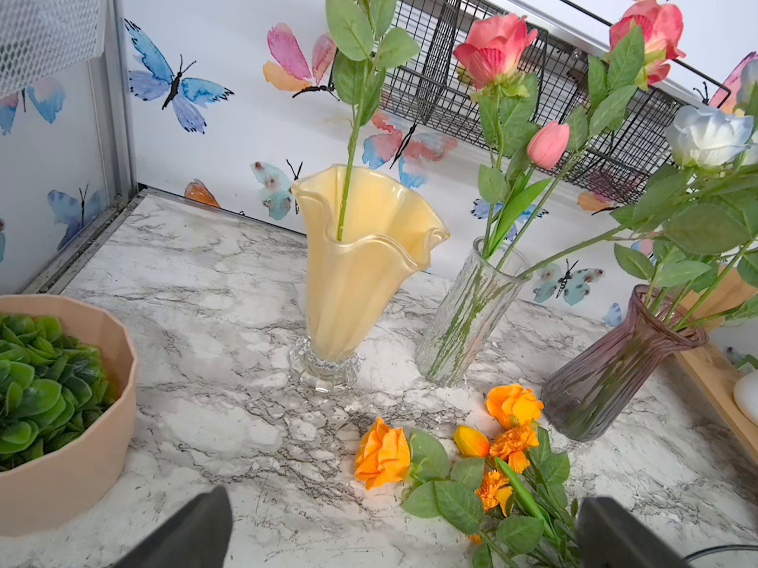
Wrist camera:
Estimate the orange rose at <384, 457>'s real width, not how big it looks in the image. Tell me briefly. Side to side, the width of the orange rose at <384, 457> is about 5.5 centimetres.
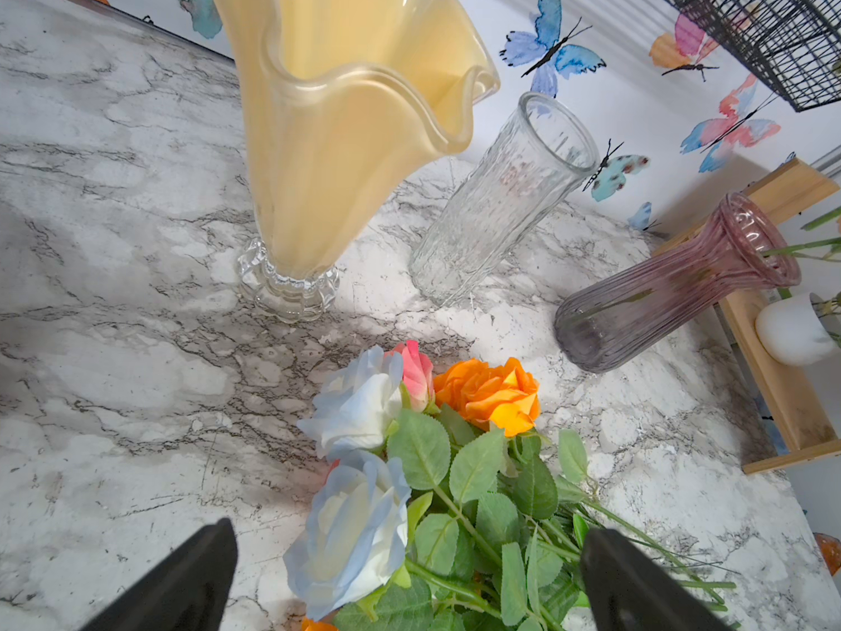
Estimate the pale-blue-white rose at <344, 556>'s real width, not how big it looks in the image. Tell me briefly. Side to side, the width of the pale-blue-white rose at <344, 556> is about 5.2 centimetres.
